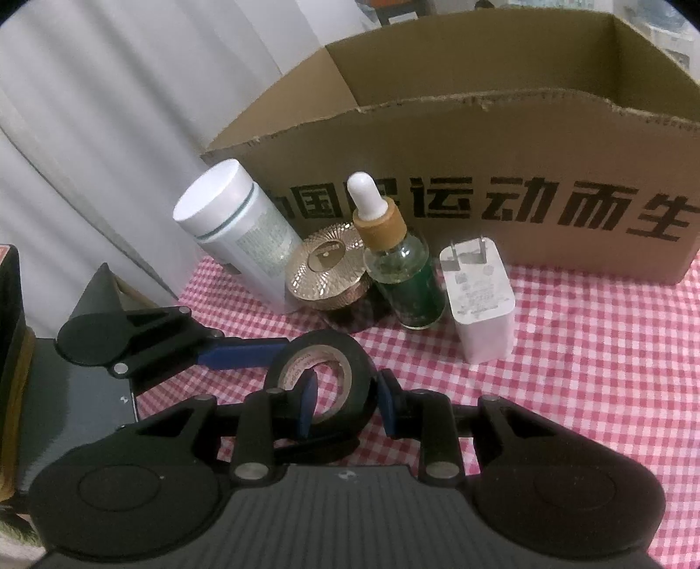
Tell which is farther away: the white curtain seen at 110,131 or point 233,260.
Answer:
The white curtain seen at 110,131
What's the depth of point 370,366 in this frame in mm?
Answer:
151 mm
Estimate the camera's range to point 397,511. Give it in mm.
Answer:
45 mm
What's the depth of point 580,348 in this frame in mm?
Answer:
136 mm
Tell me the distance between the camera and point 504,343. Give it in mm.
Answer:
141 mm
